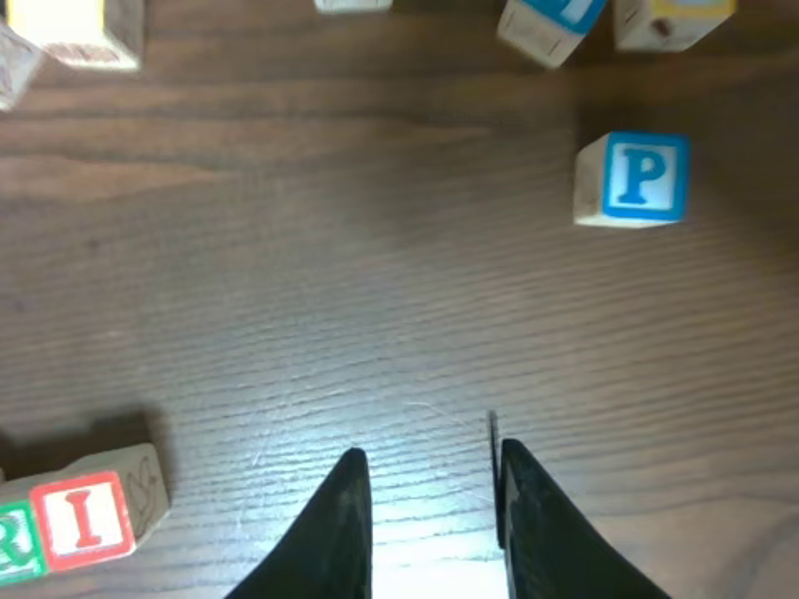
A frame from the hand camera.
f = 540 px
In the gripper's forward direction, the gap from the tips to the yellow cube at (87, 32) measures 5.0 inches.
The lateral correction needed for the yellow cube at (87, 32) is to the left.
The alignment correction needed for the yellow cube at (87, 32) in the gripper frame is 4.4 inches to the left and 3.1 inches up.
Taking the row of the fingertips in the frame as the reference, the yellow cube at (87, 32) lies above it.
